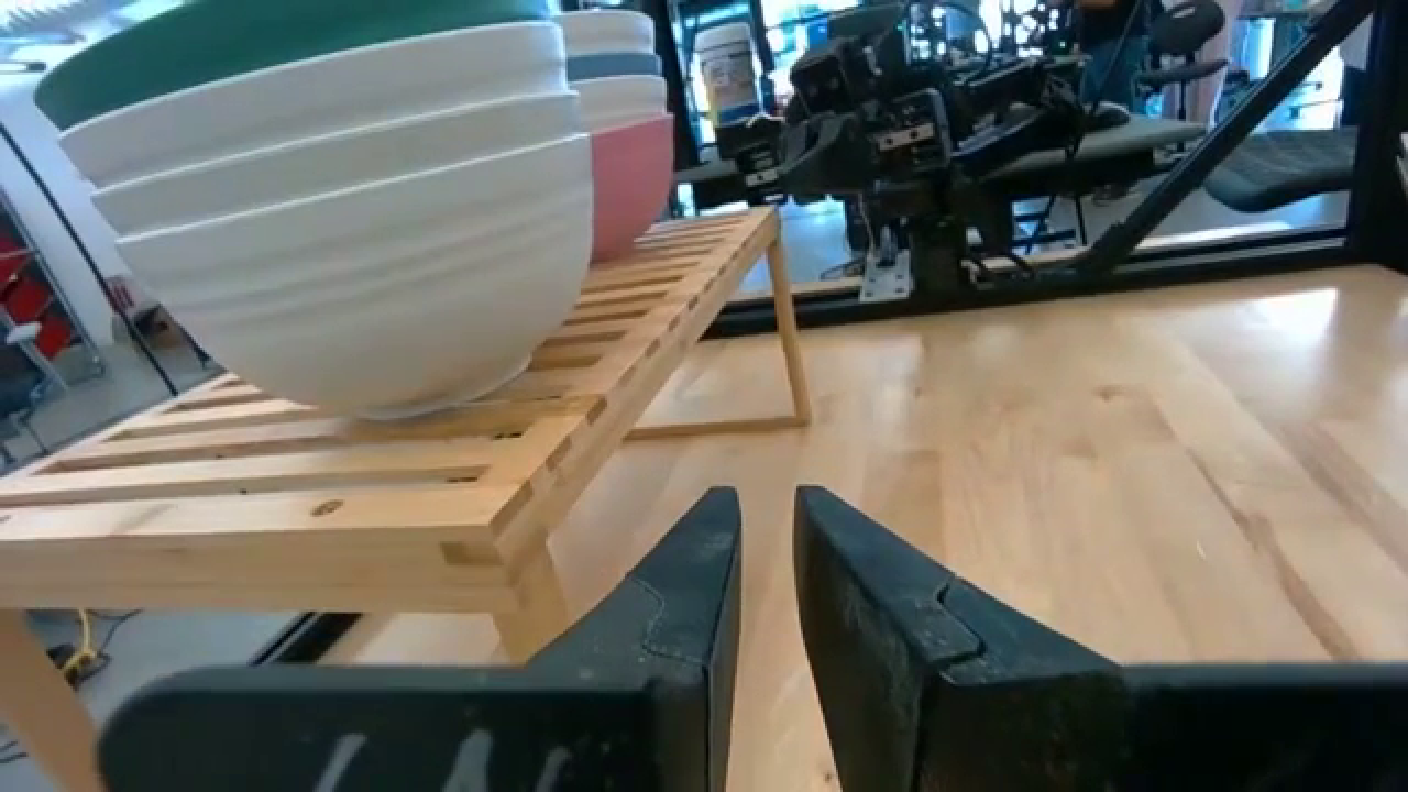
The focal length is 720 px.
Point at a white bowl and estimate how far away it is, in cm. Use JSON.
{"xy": [375, 295], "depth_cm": 18.7}
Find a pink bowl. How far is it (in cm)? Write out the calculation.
Position in the image: (632, 150)
Edge pixels: (632, 124), (632, 243)
Size in the image = 243 - 124 = 119 px
True size: about 6.9 cm
Depth = focal length * true size / size in the image = 720 * 6.9 / 119 = 41.7 cm
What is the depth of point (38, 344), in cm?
330.0
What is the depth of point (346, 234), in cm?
17.5
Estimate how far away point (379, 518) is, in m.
0.174
